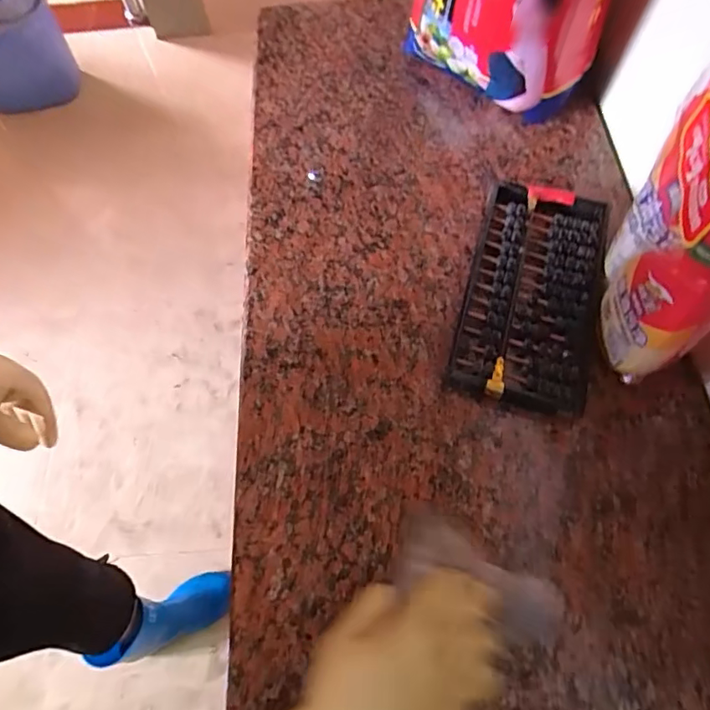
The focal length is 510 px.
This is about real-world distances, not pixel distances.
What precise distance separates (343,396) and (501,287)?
8.19 inches

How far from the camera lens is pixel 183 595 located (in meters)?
0.968

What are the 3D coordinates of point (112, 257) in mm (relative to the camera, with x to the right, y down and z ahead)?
(-808, -325, 1708)

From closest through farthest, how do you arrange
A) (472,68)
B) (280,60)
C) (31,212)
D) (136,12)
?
1. (472,68)
2. (280,60)
3. (136,12)
4. (31,212)

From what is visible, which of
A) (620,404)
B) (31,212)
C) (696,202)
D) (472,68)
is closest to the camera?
(696,202)

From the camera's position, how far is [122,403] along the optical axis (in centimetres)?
122.9

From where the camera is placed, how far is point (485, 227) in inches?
23.88

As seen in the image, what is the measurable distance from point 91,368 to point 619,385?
1194 millimetres

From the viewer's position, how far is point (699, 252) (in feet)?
1.266

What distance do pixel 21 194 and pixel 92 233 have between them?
339 mm

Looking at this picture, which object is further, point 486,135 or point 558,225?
point 486,135

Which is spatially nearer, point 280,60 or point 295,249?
point 295,249

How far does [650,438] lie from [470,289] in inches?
9.21

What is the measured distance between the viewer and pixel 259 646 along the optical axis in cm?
44.3

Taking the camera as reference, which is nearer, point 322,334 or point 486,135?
point 322,334

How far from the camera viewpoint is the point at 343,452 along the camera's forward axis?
1.669 ft

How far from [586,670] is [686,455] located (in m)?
0.219

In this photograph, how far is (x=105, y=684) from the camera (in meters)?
0.961

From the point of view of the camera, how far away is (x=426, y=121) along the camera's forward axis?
0.707 m

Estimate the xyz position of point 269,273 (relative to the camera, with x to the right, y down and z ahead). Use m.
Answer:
(-0.102, -0.097, 0.607)

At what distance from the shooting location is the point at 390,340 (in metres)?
0.558

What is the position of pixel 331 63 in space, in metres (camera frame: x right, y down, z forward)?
(-0.036, -0.434, 0.763)

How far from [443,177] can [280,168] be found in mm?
213
